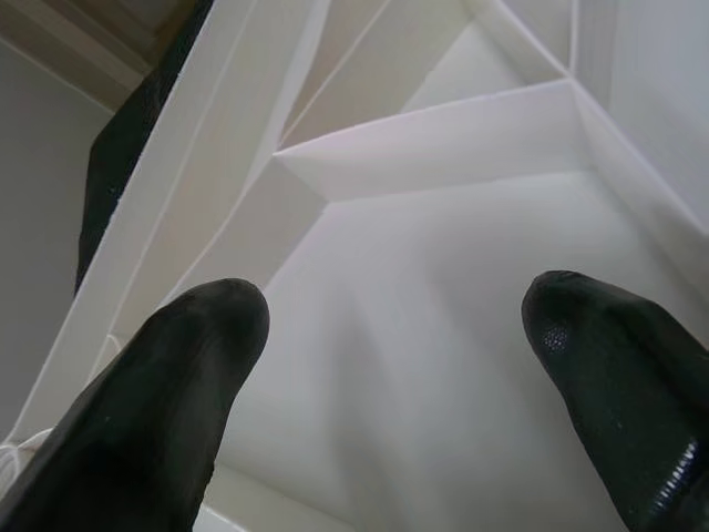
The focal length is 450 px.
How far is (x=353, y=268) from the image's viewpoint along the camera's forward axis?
0.560 feet

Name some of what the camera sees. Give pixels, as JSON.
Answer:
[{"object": "ribbed underside", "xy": [444, 278]}]

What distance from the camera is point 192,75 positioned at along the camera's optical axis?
226 mm

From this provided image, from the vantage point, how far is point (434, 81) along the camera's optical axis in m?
0.183

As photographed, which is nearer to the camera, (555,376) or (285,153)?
(555,376)

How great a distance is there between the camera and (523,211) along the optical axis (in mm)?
130

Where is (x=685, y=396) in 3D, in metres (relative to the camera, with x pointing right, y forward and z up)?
(0.044, 0.061, -0.018)

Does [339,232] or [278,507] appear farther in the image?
[339,232]

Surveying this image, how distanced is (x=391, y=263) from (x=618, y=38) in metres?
0.092

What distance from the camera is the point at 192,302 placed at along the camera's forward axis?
82 millimetres

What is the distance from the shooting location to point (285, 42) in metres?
0.240

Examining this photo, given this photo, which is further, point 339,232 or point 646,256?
point 339,232

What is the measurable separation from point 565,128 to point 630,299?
61mm

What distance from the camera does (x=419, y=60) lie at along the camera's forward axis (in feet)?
0.611

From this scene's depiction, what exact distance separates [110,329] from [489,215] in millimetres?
188

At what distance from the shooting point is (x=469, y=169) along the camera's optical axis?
0.473 ft

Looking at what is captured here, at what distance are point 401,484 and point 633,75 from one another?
0.406ft

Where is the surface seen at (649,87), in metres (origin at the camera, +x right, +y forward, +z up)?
(0.074, 0.113, 0.045)
